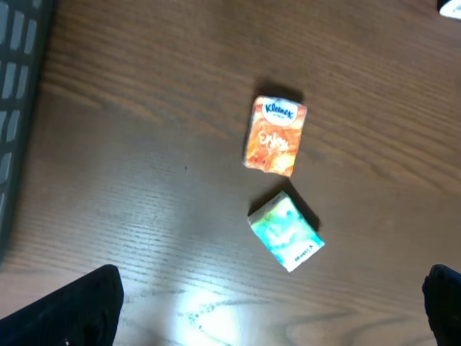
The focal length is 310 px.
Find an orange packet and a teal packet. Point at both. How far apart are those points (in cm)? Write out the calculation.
Orange packet: at (279, 114), depth ≈ 31.1 cm
Teal packet: at (285, 234), depth ≈ 33.3 cm
Difference in the image plane ≈ 12.3 cm
Depth difference = 33.3 − 31.1 = 2.2 cm
Distance = √(difference in the image plane² + depth difference²) = √(12.3² + 2.2²) = 12.5 cm
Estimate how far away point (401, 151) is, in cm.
37.9
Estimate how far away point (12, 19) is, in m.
0.21
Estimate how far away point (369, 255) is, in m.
0.40
